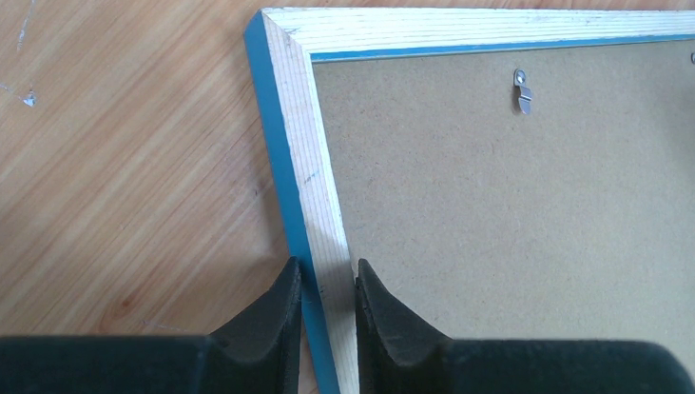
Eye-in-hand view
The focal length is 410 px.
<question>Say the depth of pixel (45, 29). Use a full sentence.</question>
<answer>Pixel (45, 29) is at a depth of 118 mm.</answer>
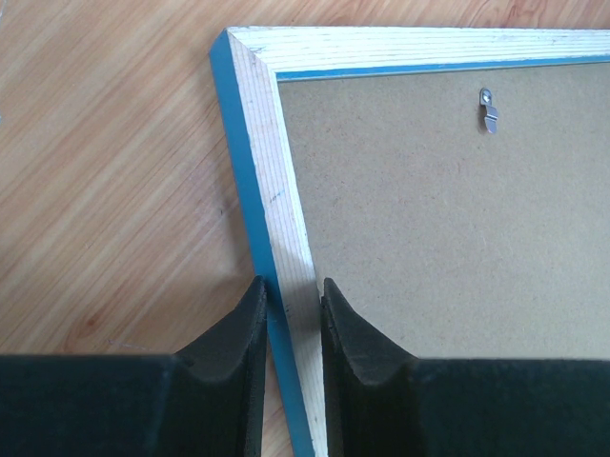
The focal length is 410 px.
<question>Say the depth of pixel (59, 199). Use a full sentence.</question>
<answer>Pixel (59, 199) is at a depth of 122 mm.</answer>
